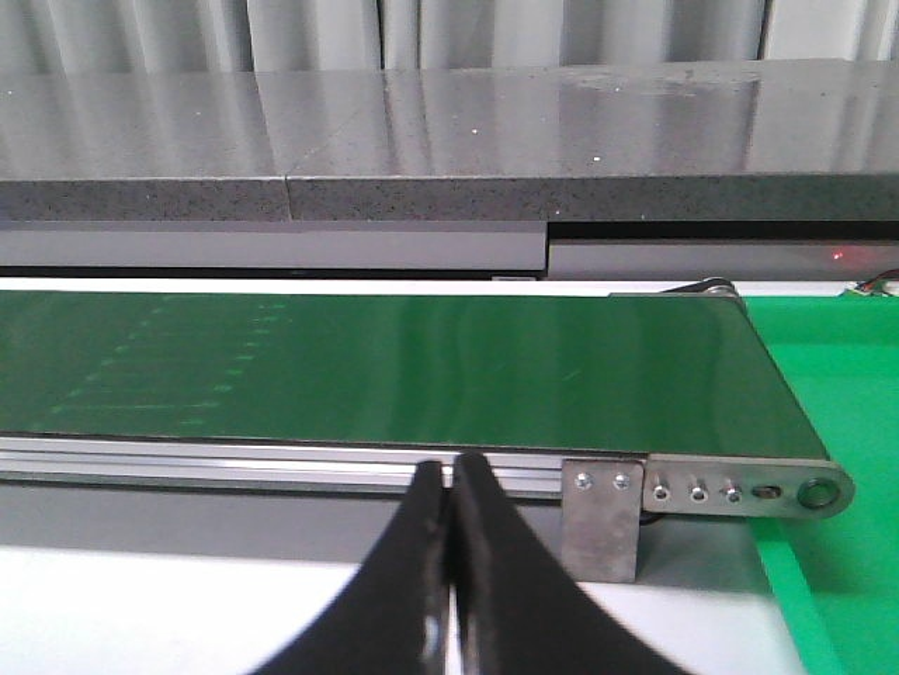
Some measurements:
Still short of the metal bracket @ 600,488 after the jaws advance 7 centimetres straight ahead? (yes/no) yes
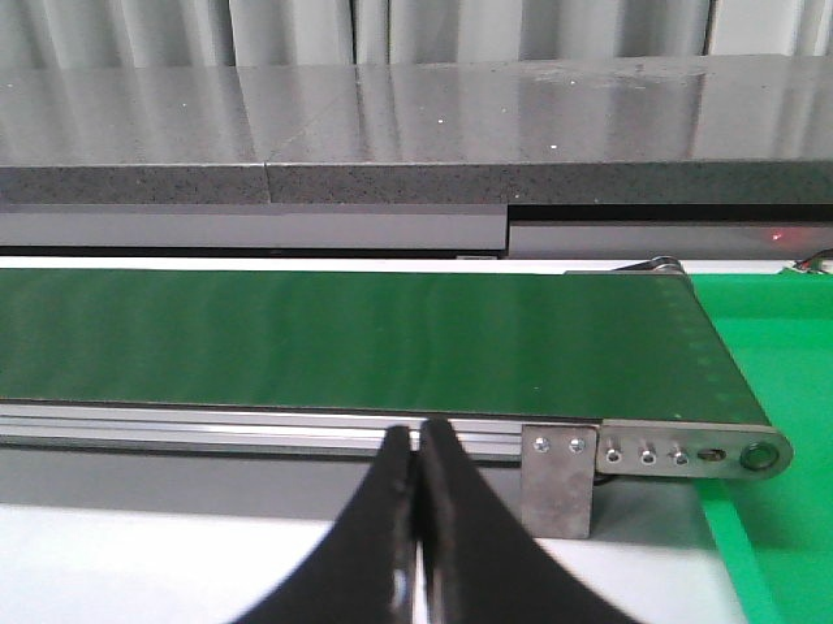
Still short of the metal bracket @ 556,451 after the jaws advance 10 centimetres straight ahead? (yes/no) yes
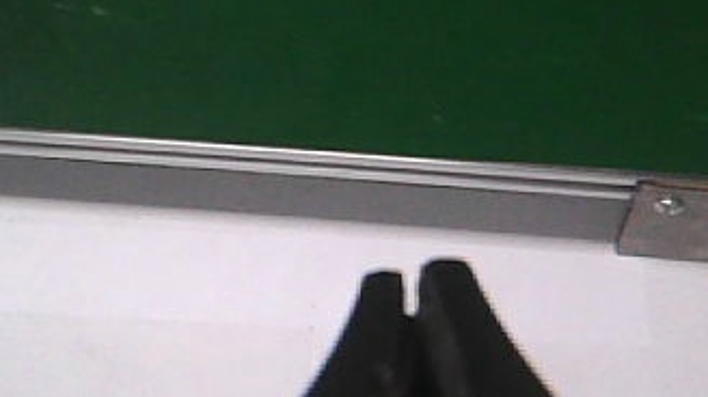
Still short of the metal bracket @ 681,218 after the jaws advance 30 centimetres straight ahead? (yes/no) no
